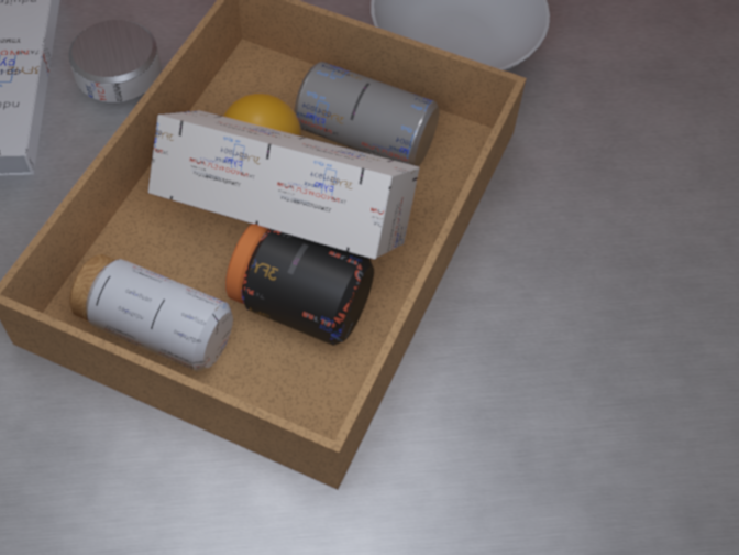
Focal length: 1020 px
**Question:** Please verify whether the lens is less than 45 centimeters from the spot at (355, 144).
(1) Yes (2) No
**Answer:** 2

**Question:** Need the closer of the bowl seen at (470, 26) and the can seen at (366, 115) to the camera.
(1) the can (2) the bowl
**Answer:** 1

**Question:** Distance between the bowl seen at (470, 26) and the can seen at (366, 115) please
(1) 90.5 centimeters (2) 21.3 centimeters (3) 44.0 centimeters
**Answer:** 2

**Question:** What's the z-distance of the box seen at (284, 182) from the camera?
(1) 37.3 centimeters (2) 80.5 centimeters
**Answer:** 2

**Question:** Tell me the distance from the camera to the jar seen at (152, 312).
(1) 80.1 centimeters (2) 38.1 centimeters
**Answer:** 1

**Question:** Checking: how far is the spot at (260, 412) from my camera right now?
(1) 138.5 centimeters (2) 74.2 centimeters (3) 258.5 centimeters (4) 39.8 centimeters
**Answer:** 2

**Question:** Is the spot at (697, 478) more distant from the camera than 200 centimeters?
(1) Yes (2) No
**Answer:** 2

**Question:** Range to the spot at (712, 347)?
(1) 42.7 centimeters (2) 177.6 centimeters (3) 362.2 centimeters (4) 87.0 centimeters
**Answer:** 4

